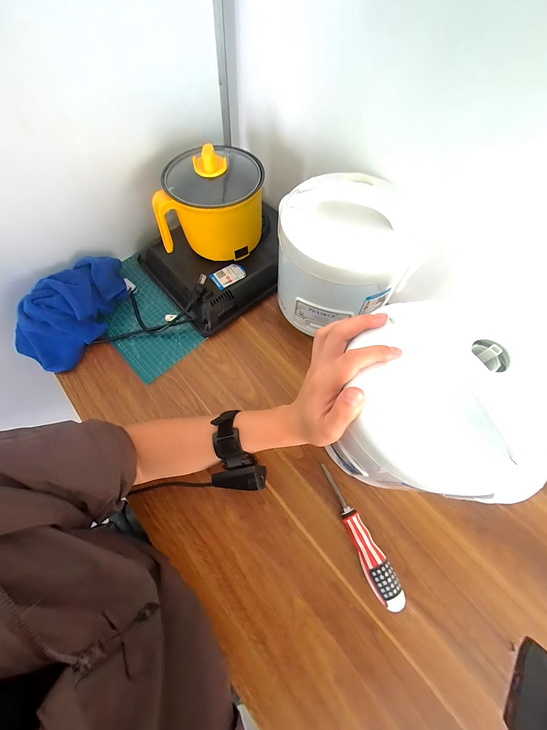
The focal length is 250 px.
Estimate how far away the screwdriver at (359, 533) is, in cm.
35.7
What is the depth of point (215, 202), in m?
0.40
